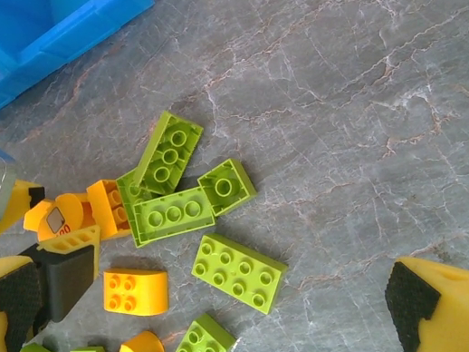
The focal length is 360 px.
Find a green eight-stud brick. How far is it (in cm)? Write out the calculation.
Position in the image: (238, 273)
Edge pixels: (196, 254), (277, 290)
Apparent size = sqrt((277 - 196)^2 + (290 - 254)^2) = 89 px
True size: about 6.4 cm
Depth = focal length * true size / apparent size = 360 * 6.4 / 89 = 25.9 cm
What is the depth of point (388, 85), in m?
0.240
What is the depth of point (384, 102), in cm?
24.0
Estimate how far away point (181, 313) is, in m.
0.289
